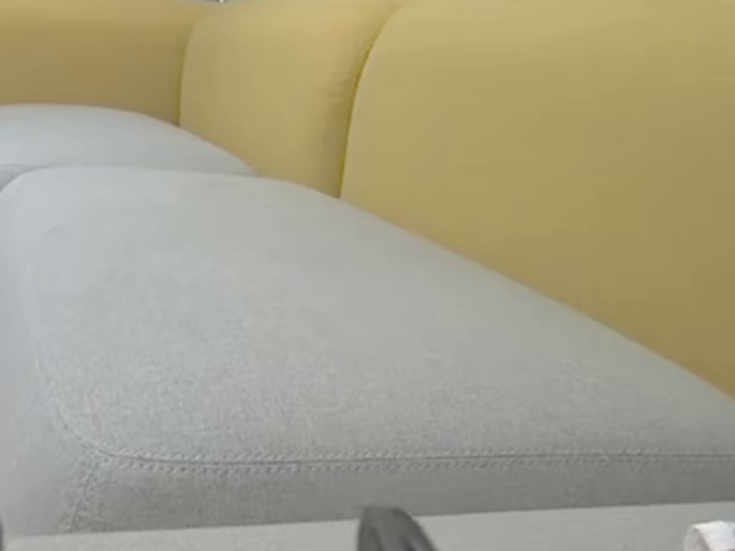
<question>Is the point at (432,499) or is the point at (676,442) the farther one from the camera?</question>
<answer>point at (676,442)</answer>
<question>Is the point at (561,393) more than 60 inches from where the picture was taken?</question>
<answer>no</answer>
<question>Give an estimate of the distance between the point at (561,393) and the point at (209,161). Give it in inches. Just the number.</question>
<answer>50.8</answer>
